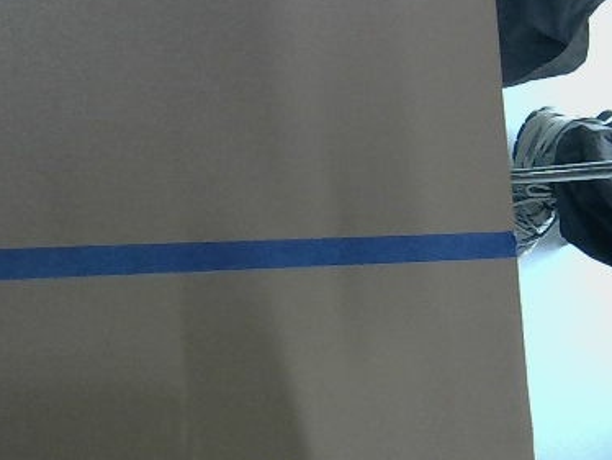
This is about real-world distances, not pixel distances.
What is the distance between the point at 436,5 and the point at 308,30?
5.4 cm

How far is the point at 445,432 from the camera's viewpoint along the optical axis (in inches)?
11.24

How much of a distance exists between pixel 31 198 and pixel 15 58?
0.158ft

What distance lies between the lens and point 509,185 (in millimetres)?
304

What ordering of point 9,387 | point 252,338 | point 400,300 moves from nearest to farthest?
1. point 9,387
2. point 252,338
3. point 400,300

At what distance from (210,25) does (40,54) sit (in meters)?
0.06

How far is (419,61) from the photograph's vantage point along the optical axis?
0.30 metres

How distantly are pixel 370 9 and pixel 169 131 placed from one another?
9.2cm

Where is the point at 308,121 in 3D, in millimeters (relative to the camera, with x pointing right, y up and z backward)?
(1, 40, -278)

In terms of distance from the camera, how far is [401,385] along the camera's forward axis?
11.06 inches

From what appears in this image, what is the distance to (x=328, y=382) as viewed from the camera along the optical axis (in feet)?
0.89

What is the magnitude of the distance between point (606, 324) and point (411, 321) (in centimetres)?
110.8

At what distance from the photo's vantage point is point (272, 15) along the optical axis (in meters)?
0.28

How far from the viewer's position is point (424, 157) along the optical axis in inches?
11.52

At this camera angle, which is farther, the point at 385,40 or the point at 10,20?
the point at 385,40

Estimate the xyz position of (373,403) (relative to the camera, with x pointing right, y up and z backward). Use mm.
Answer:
(24, -63, -277)

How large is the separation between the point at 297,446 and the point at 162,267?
0.08 m

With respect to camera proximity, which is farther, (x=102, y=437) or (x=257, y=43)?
(x=257, y=43)

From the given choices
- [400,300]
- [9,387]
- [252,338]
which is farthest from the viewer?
[400,300]

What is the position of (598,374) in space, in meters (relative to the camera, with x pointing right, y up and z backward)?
(0.468, -0.233, -1.279)

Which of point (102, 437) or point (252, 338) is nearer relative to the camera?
point (102, 437)

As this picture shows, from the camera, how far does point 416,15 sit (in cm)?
29.7

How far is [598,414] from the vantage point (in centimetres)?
127.5
